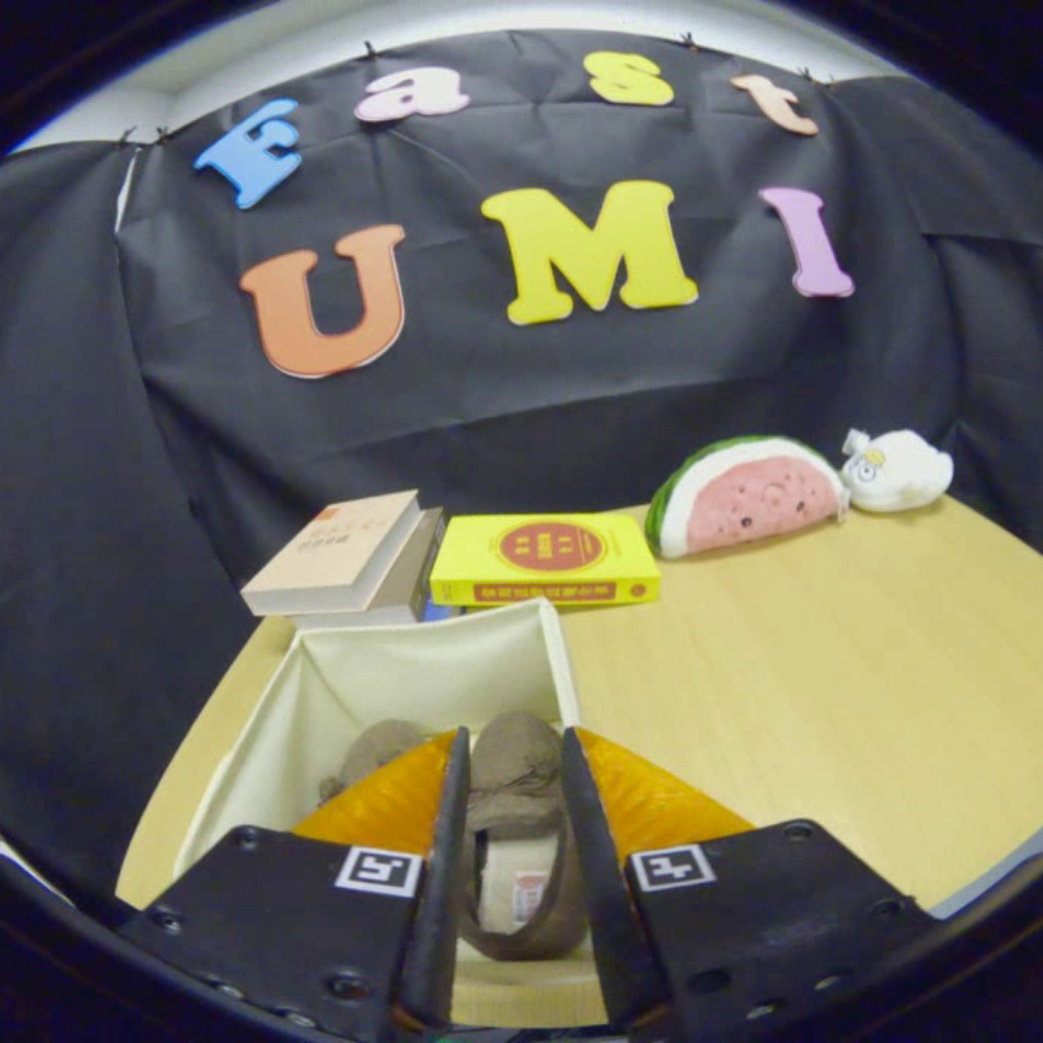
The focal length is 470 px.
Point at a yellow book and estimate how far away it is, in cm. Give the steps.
Pixel: (545, 559)
Endpoints: (436, 560), (654, 560)
Size in the image = 654 - 436 = 218 px
True size ~ 25.2 cm
Distance = focal length * true size / size in the image = 470 * 25.2 / 218 = 54.3 cm
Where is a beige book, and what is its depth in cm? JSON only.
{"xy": [339, 558], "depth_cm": 50.5}
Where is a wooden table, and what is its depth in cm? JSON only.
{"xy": [890, 696], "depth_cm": 28.2}
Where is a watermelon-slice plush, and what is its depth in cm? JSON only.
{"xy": [746, 496], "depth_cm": 54.8}
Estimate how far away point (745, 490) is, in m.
0.548
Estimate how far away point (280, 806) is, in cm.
20.2
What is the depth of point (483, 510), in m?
0.867
